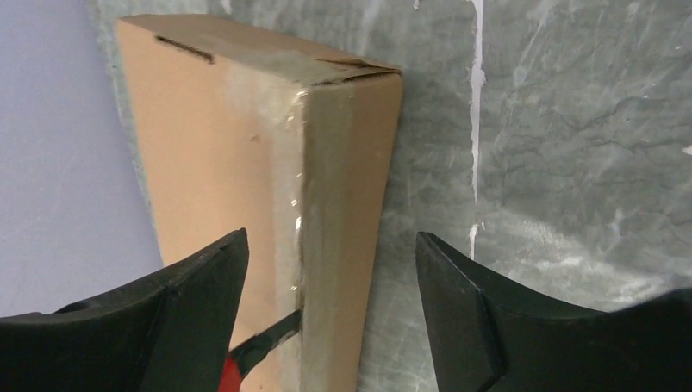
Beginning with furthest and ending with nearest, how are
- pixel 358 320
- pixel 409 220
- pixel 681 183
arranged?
1. pixel 358 320
2. pixel 409 220
3. pixel 681 183

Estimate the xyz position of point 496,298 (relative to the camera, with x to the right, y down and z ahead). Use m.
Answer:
(0.031, 0.021, 0.078)

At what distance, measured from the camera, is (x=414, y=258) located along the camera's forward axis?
0.21 m

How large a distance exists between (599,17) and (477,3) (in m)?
0.04

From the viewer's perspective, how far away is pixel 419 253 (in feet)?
0.45

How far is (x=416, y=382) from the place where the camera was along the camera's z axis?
24.0 cm

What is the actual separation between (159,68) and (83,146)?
38.6 centimetres

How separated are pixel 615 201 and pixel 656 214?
0.01 meters

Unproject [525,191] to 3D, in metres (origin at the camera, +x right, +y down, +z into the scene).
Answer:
(0.073, -0.002, 0.151)

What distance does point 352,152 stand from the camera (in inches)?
6.32

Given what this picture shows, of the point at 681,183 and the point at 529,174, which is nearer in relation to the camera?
the point at 681,183

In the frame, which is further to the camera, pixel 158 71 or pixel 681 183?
pixel 158 71

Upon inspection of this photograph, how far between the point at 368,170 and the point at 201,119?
0.09 metres

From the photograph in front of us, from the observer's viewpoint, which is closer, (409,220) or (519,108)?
(519,108)

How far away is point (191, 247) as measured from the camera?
0.864 feet

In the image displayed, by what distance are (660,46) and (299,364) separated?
201mm

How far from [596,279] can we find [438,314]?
0.253ft

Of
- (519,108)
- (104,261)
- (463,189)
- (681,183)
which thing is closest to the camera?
(681,183)

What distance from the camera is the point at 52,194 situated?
0.48m

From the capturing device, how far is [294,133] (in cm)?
13.9

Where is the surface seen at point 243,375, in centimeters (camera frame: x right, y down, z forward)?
(-4.7, 8.1, 17.0)

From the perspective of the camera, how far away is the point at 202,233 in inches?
9.39

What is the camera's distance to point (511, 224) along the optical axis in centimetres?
16.0
